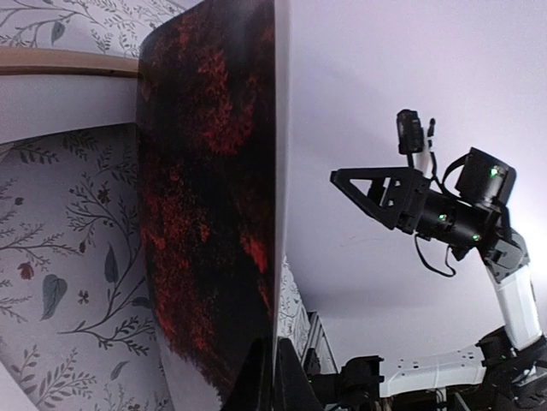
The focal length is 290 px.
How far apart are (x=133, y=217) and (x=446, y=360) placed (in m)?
0.525

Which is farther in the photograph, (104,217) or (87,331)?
(104,217)

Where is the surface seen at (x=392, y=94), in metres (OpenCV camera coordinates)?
(0.239, -0.209, 0.512)

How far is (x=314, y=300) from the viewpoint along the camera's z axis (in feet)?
2.199

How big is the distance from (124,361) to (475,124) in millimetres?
666

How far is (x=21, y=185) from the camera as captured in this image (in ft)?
0.491

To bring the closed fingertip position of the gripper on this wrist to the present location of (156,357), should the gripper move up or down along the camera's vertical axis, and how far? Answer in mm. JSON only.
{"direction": "down", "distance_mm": 87}

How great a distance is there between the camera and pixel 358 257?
0.613 metres

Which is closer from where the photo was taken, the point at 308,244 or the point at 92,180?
the point at 92,180

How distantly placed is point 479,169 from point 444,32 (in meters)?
0.354

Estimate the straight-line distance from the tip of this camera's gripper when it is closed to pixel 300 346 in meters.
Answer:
0.504

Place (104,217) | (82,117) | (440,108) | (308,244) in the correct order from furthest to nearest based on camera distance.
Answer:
1. (308,244)
2. (440,108)
3. (104,217)
4. (82,117)

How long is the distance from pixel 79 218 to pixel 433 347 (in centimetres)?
79.6

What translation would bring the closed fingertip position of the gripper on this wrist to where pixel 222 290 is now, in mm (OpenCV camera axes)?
(-20, -16, 19)

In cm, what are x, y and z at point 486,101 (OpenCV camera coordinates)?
(43.8, -20.3, 45.5)

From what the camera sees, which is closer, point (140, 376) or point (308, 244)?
point (140, 376)

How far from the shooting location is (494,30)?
0.407m

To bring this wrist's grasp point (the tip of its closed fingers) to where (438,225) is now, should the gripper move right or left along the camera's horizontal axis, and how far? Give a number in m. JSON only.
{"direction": "right", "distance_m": 0.196}

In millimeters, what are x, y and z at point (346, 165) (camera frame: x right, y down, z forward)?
(153, -72, 573)

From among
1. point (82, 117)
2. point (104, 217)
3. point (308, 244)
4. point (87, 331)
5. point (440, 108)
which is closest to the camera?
point (87, 331)

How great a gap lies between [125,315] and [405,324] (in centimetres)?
64.3

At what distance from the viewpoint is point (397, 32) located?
1.564ft

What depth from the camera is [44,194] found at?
167mm

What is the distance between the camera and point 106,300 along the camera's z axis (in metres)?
0.195

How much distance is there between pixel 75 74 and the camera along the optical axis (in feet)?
0.628

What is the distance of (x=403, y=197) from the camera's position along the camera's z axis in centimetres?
26.9

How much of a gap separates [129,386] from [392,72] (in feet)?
2.043
